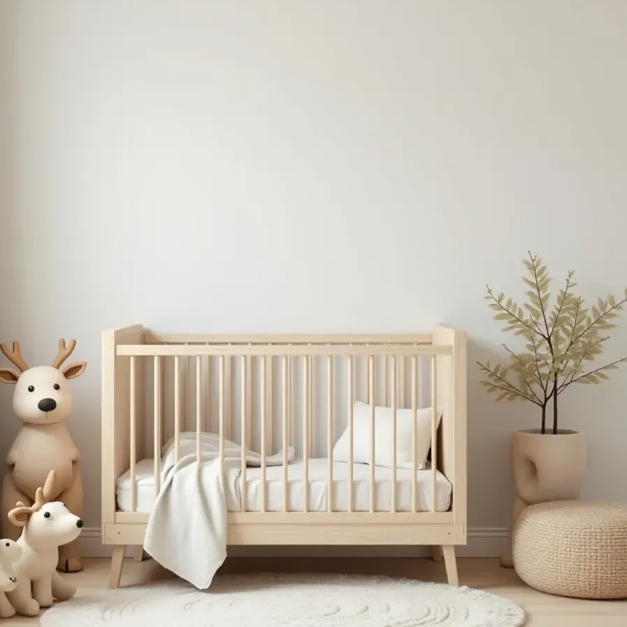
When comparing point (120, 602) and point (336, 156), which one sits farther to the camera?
point (336, 156)

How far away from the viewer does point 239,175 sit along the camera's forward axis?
3.43 meters

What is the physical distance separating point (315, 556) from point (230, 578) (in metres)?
0.47

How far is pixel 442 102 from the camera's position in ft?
11.2

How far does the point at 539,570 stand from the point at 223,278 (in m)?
1.56

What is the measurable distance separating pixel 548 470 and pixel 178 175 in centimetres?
176

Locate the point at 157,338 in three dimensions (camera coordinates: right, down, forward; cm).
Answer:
(-60, 10, 339)

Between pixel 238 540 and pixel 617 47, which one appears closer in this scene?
pixel 238 540

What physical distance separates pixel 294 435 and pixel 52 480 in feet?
3.46

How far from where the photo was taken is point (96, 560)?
3.33 metres

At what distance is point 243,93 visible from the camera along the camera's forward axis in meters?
3.42

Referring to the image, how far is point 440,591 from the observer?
284 cm

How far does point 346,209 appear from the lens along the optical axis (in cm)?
343

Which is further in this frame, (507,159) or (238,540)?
(507,159)

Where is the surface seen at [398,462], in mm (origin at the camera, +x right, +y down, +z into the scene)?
(294, 514, 3052)

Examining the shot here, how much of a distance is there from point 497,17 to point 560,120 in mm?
469

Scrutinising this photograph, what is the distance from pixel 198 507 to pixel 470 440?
1171 mm

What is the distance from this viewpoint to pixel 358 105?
3426 millimetres

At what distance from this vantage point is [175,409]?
2.86 m

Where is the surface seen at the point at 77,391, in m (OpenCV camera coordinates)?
(-0.92, 0.30, 3.42)

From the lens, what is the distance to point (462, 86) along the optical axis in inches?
135
